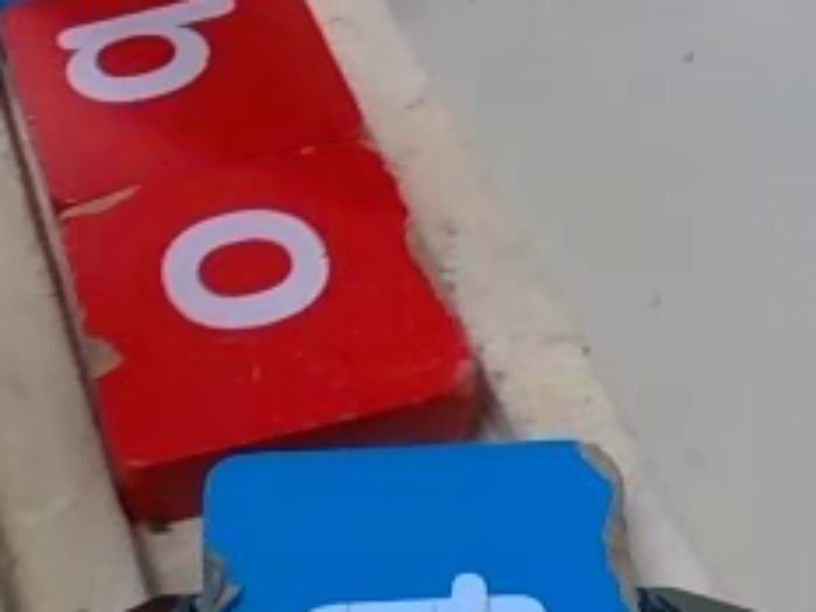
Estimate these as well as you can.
required jaw opening for the red letter block at (257,302):
0.03 m
the red letter block at (257,302) observed depth:
0.11 m
